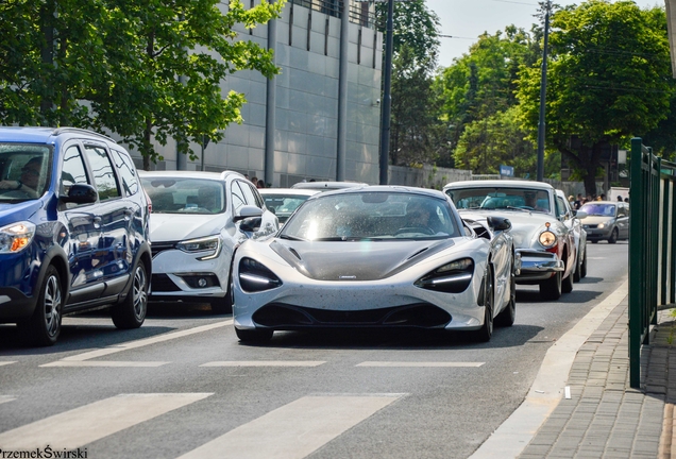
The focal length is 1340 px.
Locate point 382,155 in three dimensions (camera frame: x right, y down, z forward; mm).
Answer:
(1145, -1917, 34656)

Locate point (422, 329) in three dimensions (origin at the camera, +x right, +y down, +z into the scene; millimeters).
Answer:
(749, 891, 11844)

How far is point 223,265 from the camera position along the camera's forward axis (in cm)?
1463

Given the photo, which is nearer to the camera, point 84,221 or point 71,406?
point 71,406

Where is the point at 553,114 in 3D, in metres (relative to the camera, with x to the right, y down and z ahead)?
(12.62, -6.76, 78.31)

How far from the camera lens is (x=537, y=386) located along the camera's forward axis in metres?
8.12

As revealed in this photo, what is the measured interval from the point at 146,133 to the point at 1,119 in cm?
759

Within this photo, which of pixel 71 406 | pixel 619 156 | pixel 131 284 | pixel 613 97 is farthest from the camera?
pixel 613 97

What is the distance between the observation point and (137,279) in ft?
41.3

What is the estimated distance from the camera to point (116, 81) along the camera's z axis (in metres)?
24.1

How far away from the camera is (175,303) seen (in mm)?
16766

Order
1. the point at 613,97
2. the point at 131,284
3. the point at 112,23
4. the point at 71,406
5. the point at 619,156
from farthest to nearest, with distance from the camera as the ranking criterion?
1. the point at 613,97
2. the point at 619,156
3. the point at 112,23
4. the point at 131,284
5. the point at 71,406

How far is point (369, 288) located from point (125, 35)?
1428 centimetres

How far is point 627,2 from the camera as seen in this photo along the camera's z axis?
255 feet

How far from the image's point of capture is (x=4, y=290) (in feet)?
32.2

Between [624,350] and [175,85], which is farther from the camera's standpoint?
[175,85]

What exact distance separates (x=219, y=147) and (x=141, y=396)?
129 feet

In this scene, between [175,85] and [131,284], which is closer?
[131,284]

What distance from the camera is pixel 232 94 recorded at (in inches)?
1217

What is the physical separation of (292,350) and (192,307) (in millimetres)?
5668

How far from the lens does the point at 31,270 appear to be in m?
10.0

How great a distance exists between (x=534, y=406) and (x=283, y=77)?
44928mm

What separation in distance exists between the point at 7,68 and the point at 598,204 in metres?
31.0
